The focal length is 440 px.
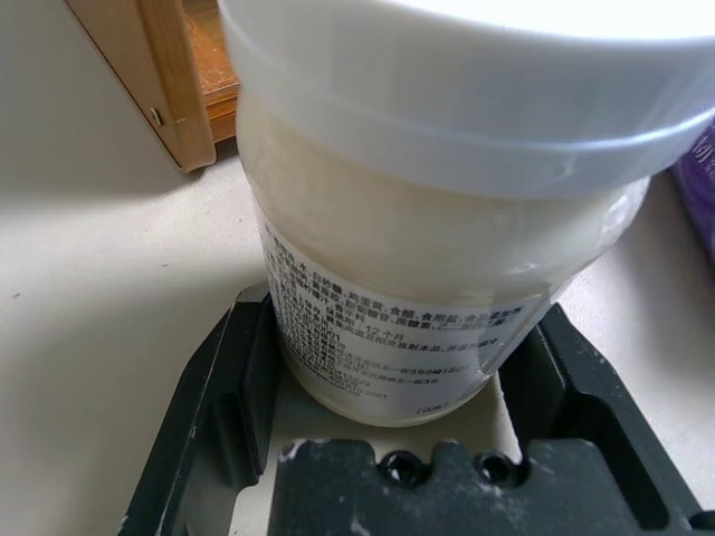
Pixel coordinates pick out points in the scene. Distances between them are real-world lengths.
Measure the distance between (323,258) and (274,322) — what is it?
38mm

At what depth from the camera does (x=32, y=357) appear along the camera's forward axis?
3.87 inches

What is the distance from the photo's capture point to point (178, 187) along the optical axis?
127mm

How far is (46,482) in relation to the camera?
0.085 metres

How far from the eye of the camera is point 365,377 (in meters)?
0.072

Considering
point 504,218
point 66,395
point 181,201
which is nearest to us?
point 504,218

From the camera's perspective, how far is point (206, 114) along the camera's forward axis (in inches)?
4.43

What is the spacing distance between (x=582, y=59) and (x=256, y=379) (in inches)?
2.49

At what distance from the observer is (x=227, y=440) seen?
7.1 centimetres

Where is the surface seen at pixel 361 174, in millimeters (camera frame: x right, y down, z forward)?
(1, -11, 49)

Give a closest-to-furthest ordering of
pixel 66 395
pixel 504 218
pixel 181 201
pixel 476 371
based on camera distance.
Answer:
pixel 504 218 → pixel 476 371 → pixel 66 395 → pixel 181 201

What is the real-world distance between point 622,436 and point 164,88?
0.114 m

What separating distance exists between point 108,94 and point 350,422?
0.132 metres

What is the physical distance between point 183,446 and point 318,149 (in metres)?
0.046

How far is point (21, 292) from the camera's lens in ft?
0.349

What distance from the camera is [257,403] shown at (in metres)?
0.075

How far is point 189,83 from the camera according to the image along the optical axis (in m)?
0.103

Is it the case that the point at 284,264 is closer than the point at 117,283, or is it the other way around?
the point at 284,264

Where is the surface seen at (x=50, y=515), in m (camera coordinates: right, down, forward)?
(-0.058, 0.046, 0.082)

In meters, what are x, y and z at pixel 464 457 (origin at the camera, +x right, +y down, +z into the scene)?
(0.014, 0.025, 0.059)

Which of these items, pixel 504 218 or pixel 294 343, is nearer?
pixel 504 218

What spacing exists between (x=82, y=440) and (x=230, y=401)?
4.5cm
